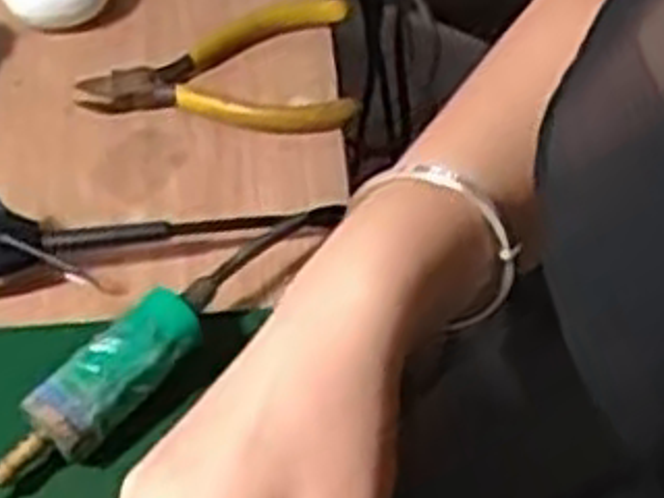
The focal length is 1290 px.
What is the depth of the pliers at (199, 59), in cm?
59.3
